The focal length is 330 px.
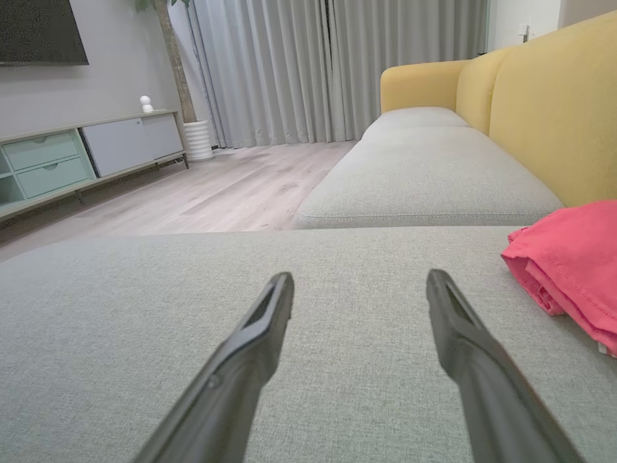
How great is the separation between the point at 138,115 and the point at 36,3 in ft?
2.63

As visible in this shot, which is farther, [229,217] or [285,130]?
[285,130]

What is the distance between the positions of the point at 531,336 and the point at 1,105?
281.9cm

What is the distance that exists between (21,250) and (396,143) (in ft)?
6.01

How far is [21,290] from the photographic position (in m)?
0.43

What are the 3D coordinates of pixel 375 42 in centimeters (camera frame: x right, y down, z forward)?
(65.6, -185.1, 330.8)

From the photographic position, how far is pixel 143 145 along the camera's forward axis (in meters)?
2.69

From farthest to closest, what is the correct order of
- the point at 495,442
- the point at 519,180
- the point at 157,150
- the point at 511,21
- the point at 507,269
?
1. the point at 157,150
2. the point at 511,21
3. the point at 519,180
4. the point at 507,269
5. the point at 495,442

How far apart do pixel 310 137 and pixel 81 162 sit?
2.23m

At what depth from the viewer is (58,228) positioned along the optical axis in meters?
2.00

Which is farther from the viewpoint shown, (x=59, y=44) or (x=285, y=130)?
(x=285, y=130)

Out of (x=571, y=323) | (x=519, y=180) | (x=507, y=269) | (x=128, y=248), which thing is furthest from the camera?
(x=519, y=180)

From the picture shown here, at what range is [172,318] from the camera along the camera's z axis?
31.4 centimetres

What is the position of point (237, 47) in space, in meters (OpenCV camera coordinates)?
(-0.730, -1.915, 3.719)

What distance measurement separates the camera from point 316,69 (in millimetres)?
3571

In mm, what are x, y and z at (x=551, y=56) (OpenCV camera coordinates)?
(600, -438, 766)

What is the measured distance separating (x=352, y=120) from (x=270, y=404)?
3709 millimetres

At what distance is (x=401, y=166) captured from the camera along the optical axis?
802 millimetres

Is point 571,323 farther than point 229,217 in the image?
No

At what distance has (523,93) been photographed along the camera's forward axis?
947mm

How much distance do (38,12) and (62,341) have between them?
110.14 inches

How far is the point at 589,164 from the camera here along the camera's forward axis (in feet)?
1.75

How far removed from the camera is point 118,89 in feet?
9.58
